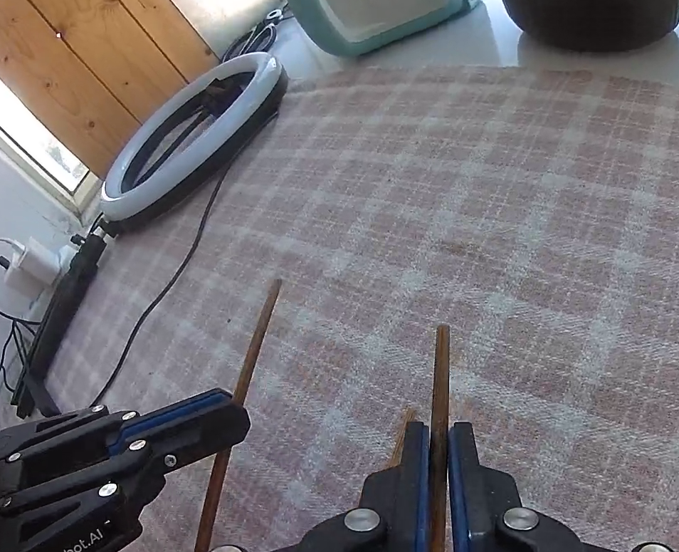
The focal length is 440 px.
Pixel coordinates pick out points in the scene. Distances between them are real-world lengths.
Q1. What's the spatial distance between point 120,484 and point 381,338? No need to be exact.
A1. 14 cm

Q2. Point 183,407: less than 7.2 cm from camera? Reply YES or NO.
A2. NO

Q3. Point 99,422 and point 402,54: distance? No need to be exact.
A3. 36 cm

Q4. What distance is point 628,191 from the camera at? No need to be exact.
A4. 18 cm

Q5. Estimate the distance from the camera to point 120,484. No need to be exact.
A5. 12 cm

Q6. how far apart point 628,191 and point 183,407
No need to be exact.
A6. 23 cm

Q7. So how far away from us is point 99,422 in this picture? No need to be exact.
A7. 17 cm

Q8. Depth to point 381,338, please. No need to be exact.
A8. 21 cm

